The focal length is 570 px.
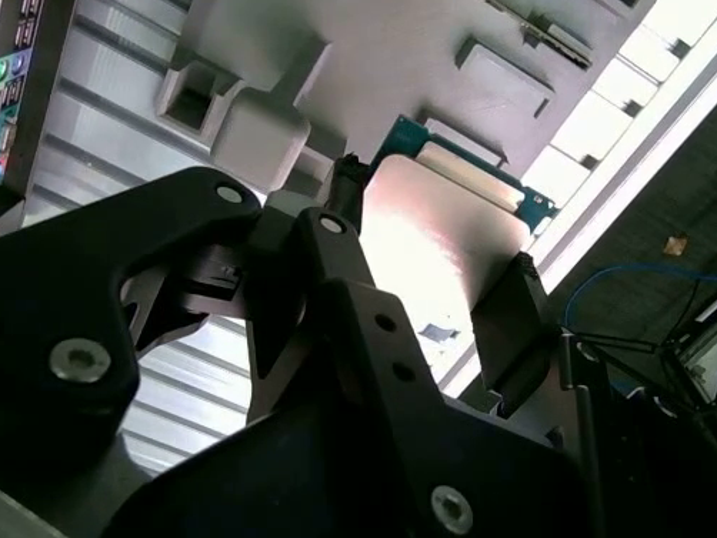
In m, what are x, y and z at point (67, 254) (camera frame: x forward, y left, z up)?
(0.081, 0.041, 0.002)

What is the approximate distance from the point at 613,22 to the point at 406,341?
290mm

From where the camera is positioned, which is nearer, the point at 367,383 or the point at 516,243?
the point at 367,383

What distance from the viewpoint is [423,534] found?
0.061 m

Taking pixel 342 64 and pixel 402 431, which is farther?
pixel 342 64

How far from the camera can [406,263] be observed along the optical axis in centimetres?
15.5

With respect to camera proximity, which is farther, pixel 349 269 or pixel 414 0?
pixel 414 0

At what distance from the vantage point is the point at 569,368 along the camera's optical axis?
111 mm

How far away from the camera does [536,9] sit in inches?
11.88

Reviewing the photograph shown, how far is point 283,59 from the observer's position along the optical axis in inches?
12.69

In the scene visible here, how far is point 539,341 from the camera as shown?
129 mm

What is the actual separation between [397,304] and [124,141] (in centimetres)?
31.5

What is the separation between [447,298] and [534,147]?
218 millimetres

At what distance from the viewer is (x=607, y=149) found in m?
0.346

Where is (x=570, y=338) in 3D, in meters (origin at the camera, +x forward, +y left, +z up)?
(0.123, -0.047, -0.016)

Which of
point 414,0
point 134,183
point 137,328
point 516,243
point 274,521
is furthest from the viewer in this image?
point 134,183

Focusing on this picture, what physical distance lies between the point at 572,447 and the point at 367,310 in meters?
0.040

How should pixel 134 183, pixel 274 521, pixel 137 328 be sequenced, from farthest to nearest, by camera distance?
pixel 134 183 → pixel 137 328 → pixel 274 521

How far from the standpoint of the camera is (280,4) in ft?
1.007

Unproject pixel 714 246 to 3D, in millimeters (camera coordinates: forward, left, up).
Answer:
(1269, -824, 52)

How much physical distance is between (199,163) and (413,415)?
0.325m

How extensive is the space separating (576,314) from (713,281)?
1.057 feet

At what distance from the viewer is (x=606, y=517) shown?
74 millimetres
